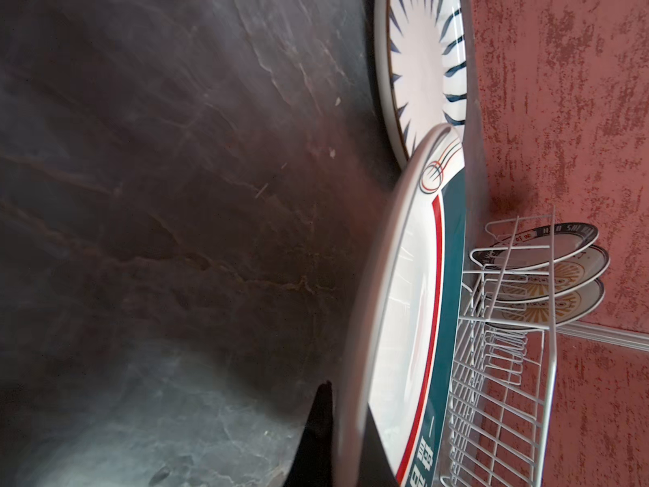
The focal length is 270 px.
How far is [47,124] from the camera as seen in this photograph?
74mm

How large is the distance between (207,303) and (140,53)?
0.080 m

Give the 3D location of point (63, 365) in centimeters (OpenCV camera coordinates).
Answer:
(-7.2, 3.1, 8.0)

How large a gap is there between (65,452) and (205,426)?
0.042m

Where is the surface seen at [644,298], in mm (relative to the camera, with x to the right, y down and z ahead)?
(761, 123, 607)

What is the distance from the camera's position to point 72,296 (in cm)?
8.0

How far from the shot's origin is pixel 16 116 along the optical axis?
70mm

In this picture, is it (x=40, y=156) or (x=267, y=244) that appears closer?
(x=40, y=156)

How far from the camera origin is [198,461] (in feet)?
0.364

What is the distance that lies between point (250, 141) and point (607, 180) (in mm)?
650

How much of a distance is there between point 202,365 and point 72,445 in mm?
37

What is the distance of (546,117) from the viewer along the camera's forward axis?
44.7cm

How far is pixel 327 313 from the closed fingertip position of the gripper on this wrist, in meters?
0.069

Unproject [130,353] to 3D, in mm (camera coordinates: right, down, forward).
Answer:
(-61, 33, 91)

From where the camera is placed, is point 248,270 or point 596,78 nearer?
point 248,270

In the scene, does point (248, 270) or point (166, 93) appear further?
point (248, 270)

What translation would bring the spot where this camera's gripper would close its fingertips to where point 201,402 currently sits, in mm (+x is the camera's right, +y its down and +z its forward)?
(-52, 8, 16)

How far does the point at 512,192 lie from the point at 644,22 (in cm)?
29.9

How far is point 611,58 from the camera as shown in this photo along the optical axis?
0.358m

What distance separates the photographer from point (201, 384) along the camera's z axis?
109mm

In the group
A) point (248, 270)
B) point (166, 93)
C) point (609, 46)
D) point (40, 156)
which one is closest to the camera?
point (40, 156)

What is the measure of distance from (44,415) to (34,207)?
0.170 feet

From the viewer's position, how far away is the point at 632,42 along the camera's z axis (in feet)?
1.109

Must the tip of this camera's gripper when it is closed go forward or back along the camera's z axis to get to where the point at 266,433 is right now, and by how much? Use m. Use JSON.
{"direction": "forward", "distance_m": 0.040}

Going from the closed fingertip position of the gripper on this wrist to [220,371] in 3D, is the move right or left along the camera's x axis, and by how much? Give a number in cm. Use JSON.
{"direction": "left", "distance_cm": 4.6}

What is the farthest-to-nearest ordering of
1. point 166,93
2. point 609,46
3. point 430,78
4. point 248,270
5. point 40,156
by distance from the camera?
point 609,46 > point 430,78 > point 248,270 > point 166,93 > point 40,156

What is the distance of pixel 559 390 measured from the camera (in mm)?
729
